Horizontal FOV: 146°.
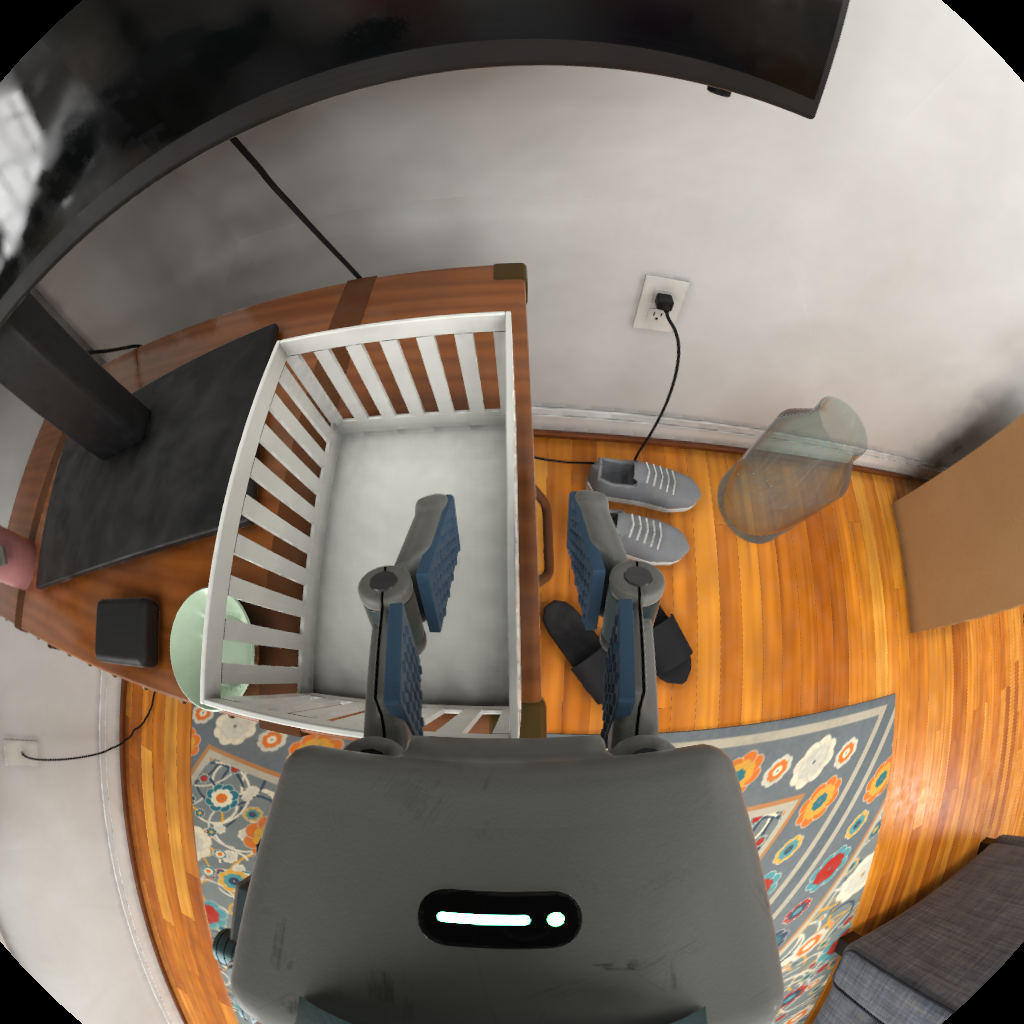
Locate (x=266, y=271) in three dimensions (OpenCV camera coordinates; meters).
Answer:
(-0.417, -0.409, 0.510)

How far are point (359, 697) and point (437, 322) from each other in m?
0.228

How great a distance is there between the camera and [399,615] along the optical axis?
0.093 m

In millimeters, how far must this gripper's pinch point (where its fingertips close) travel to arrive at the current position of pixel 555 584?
705

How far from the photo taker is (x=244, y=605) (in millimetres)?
251

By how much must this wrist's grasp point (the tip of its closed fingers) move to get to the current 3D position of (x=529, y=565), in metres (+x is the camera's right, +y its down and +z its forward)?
(0.011, 0.024, 0.121)

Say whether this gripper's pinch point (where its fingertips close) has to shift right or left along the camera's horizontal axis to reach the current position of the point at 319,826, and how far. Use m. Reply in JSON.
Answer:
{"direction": "left", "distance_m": 0.026}

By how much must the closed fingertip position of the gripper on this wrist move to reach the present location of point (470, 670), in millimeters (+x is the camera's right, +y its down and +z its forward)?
(-25, 86, 96)

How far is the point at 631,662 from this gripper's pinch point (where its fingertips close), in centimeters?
6.6

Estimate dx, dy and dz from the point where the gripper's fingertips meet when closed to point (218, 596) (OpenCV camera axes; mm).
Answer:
(-135, 28, 13)

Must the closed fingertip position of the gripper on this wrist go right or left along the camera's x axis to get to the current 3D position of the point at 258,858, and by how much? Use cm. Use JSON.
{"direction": "left", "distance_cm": 3.5}

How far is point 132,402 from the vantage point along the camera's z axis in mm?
276

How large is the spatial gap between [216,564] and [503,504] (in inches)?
7.07

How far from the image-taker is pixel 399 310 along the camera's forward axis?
35.0cm

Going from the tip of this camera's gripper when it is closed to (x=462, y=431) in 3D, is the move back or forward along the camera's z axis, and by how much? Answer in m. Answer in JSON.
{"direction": "forward", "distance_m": 0.156}

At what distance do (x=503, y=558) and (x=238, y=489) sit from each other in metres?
0.163

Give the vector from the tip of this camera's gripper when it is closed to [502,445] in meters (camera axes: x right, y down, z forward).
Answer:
(-0.007, -0.058, 0.150)

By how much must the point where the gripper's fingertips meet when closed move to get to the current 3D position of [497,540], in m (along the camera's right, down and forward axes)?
(-0.009, 0.008, 0.125)

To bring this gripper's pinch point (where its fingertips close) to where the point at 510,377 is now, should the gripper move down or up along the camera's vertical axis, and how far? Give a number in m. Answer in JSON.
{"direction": "up", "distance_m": 0.072}

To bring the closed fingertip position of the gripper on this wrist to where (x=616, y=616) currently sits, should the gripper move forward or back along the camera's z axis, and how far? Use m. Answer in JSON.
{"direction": "back", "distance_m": 0.045}
